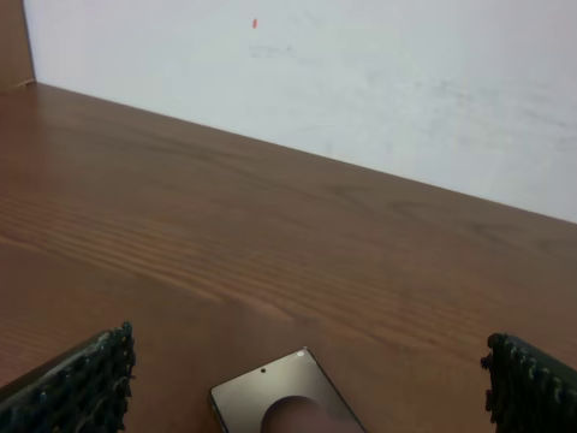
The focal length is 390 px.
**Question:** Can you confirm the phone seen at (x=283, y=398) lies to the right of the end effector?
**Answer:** no

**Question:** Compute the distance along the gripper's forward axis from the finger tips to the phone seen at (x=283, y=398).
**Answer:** That'd be 10.4 centimetres.

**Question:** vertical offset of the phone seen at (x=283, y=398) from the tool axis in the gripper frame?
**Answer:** Move 14.4 centimetres down.

